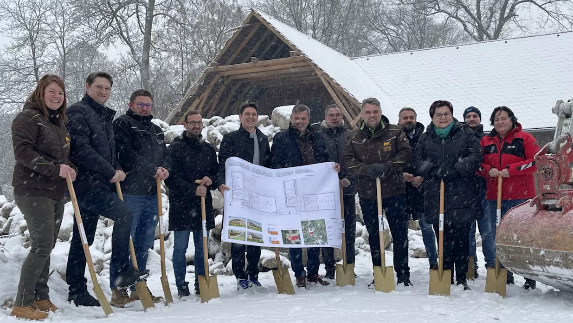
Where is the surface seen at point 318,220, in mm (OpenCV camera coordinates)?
(349, 643, 5589)

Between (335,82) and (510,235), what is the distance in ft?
21.7

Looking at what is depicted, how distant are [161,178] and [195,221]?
66cm

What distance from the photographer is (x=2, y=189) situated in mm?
26231

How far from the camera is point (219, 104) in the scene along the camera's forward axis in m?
13.4

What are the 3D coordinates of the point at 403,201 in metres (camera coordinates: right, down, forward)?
(1.26, 0.44, 5.54)

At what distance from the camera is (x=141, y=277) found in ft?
14.8

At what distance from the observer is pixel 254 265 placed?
18.6ft

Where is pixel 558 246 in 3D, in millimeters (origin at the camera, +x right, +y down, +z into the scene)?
(2160, 675, 4086)

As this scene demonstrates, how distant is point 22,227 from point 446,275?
27.4 ft

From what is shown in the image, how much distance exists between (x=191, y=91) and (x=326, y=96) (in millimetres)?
3647

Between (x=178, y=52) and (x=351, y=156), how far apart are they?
2102 cm

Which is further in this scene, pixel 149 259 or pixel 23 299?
pixel 149 259

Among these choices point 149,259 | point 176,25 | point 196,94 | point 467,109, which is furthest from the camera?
point 176,25

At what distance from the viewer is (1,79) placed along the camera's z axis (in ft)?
71.6

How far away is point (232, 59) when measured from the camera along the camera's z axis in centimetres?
1253

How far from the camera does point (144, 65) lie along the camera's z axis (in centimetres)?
2205

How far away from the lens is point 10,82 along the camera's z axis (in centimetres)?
2181

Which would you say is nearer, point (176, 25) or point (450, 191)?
point (450, 191)

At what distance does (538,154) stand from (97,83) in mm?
4011

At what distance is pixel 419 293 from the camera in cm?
502

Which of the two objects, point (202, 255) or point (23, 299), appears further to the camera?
point (202, 255)

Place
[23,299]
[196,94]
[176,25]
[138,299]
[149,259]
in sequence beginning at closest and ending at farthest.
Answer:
[23,299] < [138,299] < [149,259] < [196,94] < [176,25]
